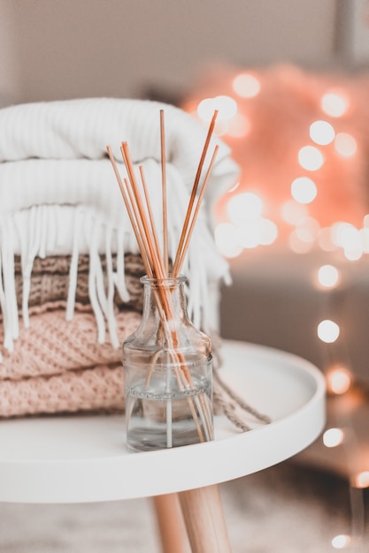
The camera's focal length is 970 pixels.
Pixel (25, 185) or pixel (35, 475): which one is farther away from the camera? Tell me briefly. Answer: From the camera's viewpoint, the farther of pixel (25, 185) and pixel (35, 475) is pixel (25, 185).
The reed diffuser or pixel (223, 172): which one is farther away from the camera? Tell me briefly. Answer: From the camera's viewpoint, the farther of the reed diffuser and pixel (223, 172) is pixel (223, 172).
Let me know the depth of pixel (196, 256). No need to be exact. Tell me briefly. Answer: Measured from the camera, pixel (196, 256) is 86 cm away.
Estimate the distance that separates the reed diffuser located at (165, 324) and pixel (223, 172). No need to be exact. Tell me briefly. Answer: The 3D distance between the reed diffuser located at (165, 324) and pixel (223, 172) comes to 22 cm.
